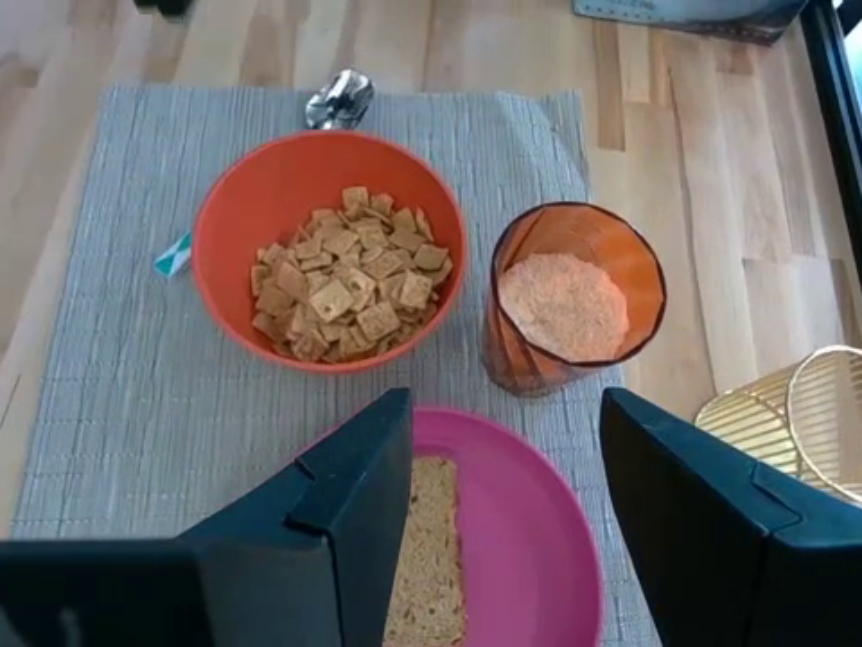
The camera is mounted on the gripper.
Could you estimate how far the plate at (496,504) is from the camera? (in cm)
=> 34.4 cm.
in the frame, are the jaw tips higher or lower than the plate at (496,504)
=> Higher.
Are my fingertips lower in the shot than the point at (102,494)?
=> No.
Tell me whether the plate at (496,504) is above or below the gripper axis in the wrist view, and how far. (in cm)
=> Down by 16.5 cm.
